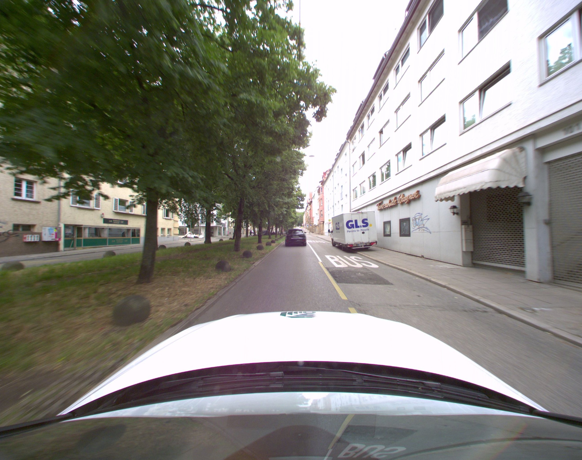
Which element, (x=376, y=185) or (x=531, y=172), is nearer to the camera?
(x=531, y=172)

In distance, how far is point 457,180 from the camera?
752 cm

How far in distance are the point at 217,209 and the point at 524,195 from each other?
8.53 meters

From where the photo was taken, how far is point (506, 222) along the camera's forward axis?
8.56 m

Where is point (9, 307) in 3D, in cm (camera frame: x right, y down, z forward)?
(-471, 128, 360)

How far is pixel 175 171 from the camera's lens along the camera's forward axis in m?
4.04

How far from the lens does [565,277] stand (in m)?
5.58

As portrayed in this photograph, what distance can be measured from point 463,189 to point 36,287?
38.1 feet

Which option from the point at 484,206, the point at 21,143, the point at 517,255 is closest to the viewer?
the point at 21,143

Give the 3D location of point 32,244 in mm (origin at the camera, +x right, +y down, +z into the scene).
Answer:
(-18315, 1110, 15206)

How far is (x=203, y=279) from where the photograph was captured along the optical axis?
19.9 feet

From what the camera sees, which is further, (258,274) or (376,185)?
(376,185)

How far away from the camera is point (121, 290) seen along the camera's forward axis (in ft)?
15.4

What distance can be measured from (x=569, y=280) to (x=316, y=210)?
65.0m

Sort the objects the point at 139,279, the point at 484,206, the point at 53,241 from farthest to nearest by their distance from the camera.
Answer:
the point at 53,241, the point at 484,206, the point at 139,279

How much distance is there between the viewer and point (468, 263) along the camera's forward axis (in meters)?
8.51

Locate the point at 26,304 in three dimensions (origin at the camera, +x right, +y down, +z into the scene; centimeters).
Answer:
(-461, 129, 374)

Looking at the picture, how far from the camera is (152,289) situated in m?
4.83

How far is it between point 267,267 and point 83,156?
22.2 ft

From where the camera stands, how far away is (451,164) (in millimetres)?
8900

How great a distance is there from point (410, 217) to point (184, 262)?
1166 cm

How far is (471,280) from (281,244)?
17.6 m

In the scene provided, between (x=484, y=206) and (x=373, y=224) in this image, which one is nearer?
(x=484, y=206)
